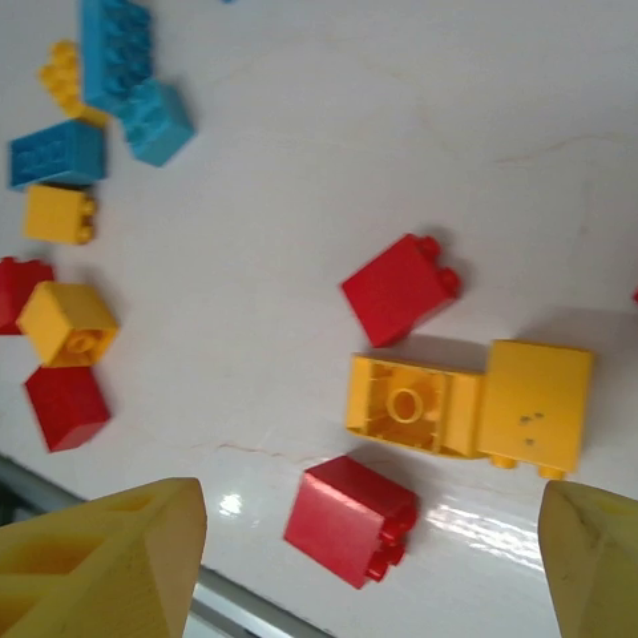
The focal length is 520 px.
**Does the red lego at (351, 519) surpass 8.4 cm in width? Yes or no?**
No

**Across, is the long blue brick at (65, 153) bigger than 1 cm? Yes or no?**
Yes

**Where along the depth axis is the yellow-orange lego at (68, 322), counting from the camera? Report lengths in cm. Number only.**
28.0

